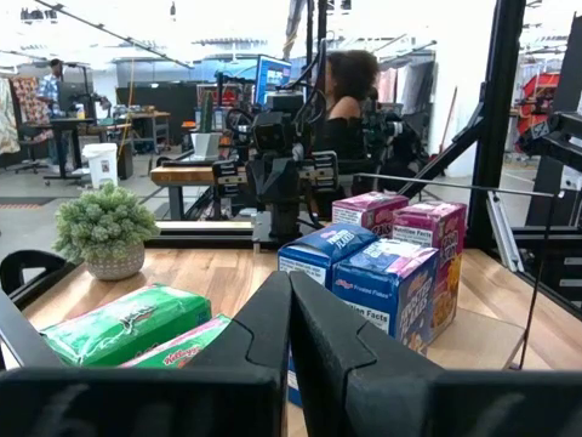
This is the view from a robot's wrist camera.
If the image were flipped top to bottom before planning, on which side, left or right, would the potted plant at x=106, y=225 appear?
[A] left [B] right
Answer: A
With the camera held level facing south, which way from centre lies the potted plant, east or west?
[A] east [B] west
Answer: A
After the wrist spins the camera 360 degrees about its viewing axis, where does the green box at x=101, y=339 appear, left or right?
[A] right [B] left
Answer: B
